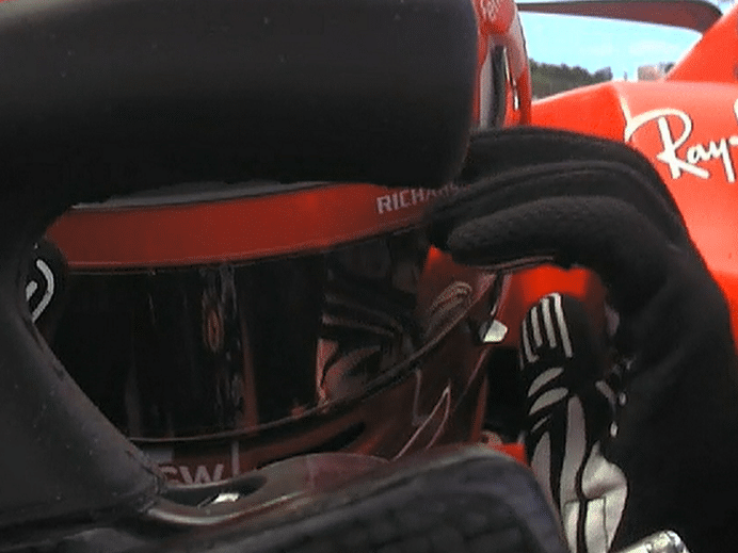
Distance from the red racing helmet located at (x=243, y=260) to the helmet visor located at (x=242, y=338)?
2.9 cm
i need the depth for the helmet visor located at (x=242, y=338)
43.2 cm
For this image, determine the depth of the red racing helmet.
43.2 cm
